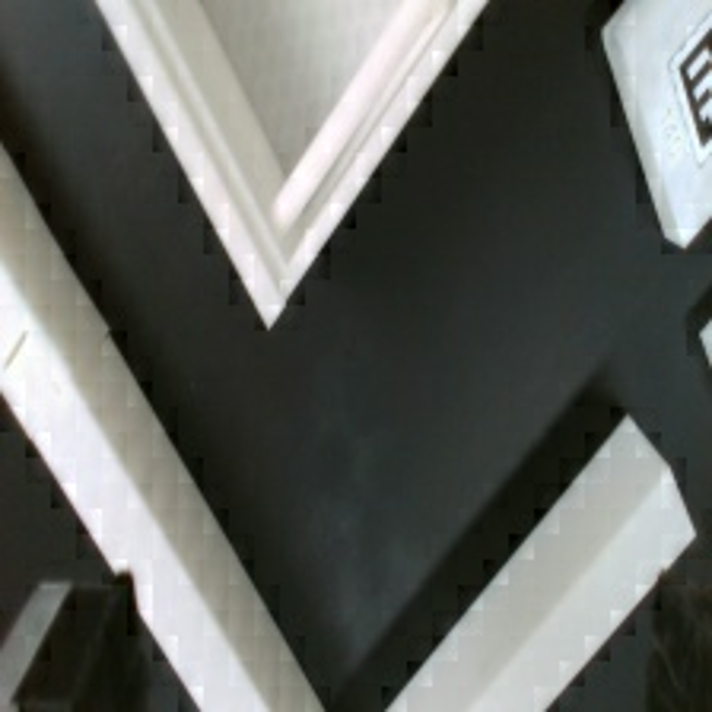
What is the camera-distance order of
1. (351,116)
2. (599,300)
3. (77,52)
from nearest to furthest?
(351,116) < (77,52) < (599,300)

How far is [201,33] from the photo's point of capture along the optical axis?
162mm

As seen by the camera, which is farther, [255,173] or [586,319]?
[586,319]

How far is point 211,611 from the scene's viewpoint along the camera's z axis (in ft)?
0.609

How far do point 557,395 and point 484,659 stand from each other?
67 millimetres

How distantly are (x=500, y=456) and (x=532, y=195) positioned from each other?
6.2 cm

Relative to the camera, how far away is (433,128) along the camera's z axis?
18.9cm

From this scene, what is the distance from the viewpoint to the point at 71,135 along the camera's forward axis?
0.184 m

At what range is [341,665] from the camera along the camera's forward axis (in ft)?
0.739

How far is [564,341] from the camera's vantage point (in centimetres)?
20.5

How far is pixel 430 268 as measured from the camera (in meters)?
0.198

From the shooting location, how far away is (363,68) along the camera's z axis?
0.136m

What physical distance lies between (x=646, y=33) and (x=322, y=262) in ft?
0.407

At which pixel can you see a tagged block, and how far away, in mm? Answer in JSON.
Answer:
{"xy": [669, 96], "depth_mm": 178}

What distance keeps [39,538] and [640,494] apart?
237mm

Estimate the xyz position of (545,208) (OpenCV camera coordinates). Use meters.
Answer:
(0.072, -0.031, 0.196)

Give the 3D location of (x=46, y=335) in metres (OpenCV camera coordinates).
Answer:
(-0.104, -0.003, 0.166)
